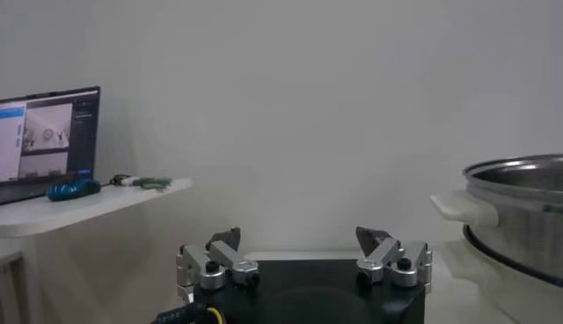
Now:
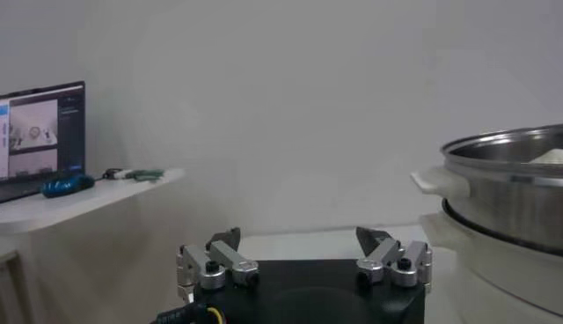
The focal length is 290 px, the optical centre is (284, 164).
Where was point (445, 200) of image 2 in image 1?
[467, 227]
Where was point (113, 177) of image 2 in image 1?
[120, 183]
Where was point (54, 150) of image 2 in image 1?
[65, 154]
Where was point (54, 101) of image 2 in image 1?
[69, 105]
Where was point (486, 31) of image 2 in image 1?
[509, 52]
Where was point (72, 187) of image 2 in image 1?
[78, 192]
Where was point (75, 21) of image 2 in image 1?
[95, 28]
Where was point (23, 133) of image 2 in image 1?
[36, 135]
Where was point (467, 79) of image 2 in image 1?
[487, 100]
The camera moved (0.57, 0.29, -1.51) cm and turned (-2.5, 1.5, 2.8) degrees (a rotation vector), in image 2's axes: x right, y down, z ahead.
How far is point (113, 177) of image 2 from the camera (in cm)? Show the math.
In image 1: (120, 183)
Lens distortion: small
With the camera's turn undone = (120, 183) rotated by (2.5, -1.5, -2.8) degrees = (111, 179)
Parallax in x = 111 − 113 = -2 px, too small to triangulate
Depth by eye ≈ 63.1 cm
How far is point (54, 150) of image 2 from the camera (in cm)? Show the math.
In image 1: (65, 154)
Lens distortion: small
With the camera's turn undone = (65, 154) rotated by (2.5, -1.5, -2.8) degrees = (52, 152)
Parallax in x = 52 − 54 = -2 px, too small to triangulate
Depth by eye ≈ 69.3 cm
